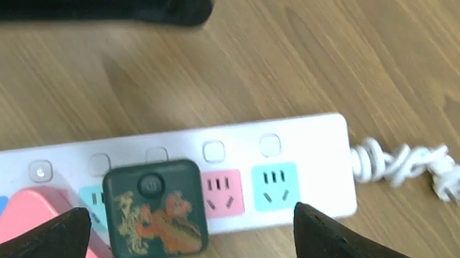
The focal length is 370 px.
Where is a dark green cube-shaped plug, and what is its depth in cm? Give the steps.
Position in the image: (155, 200)
Edges: (107, 217), (203, 204)
Size in the image = √((203 − 107)² + (217 − 204)²) = 97 px
True size ≈ 5.4 cm
Depth = focal length × true size ÷ size in the image = 370 × 5.4 ÷ 97 = 20.6 cm
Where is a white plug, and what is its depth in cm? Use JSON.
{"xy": [457, 182], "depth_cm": 28.7}
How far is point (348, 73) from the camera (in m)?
0.31
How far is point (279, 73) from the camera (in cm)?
30.3
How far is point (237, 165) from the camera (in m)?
0.27
